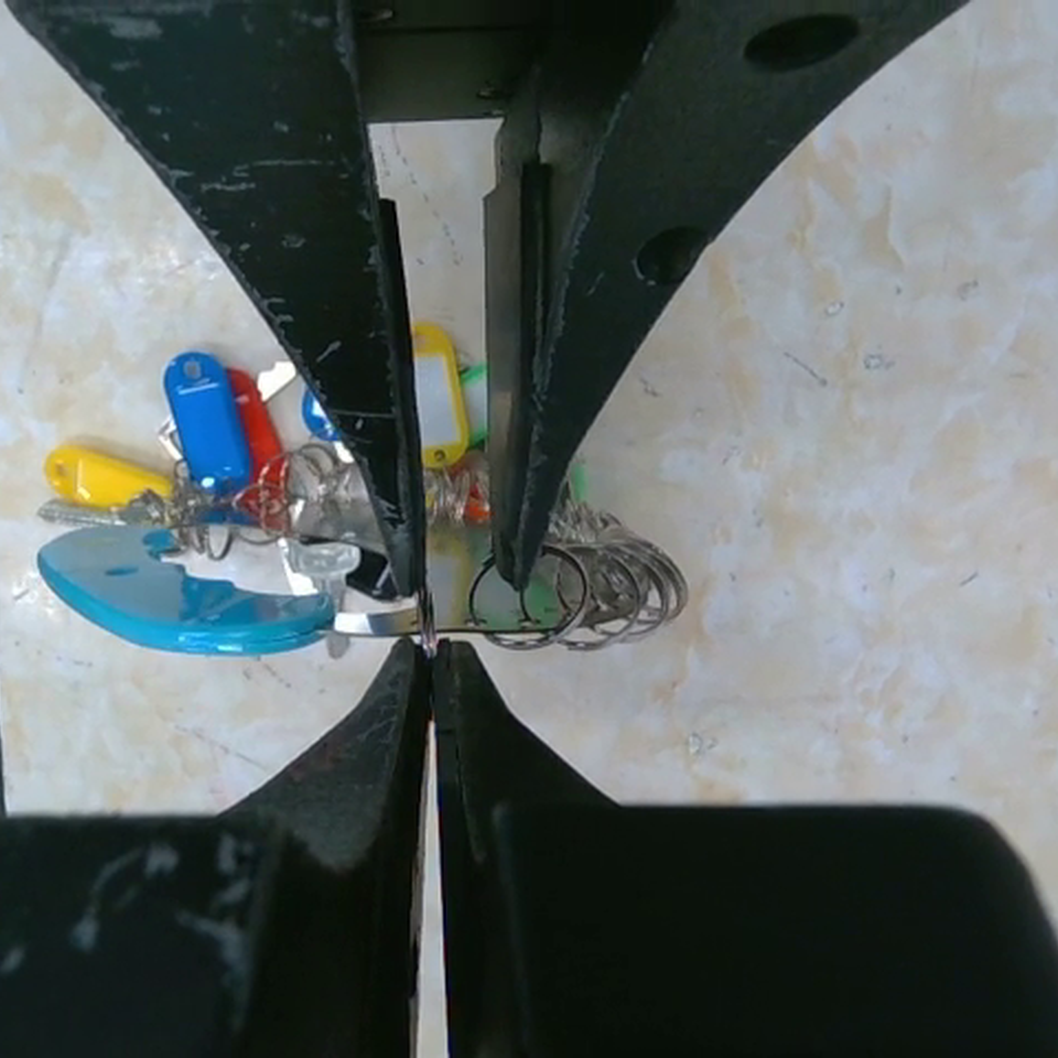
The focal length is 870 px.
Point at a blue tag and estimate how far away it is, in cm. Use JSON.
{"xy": [199, 386], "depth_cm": 28.5}
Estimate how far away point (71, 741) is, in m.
0.32
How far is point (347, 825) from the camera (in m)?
0.07
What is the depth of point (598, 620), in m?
0.17
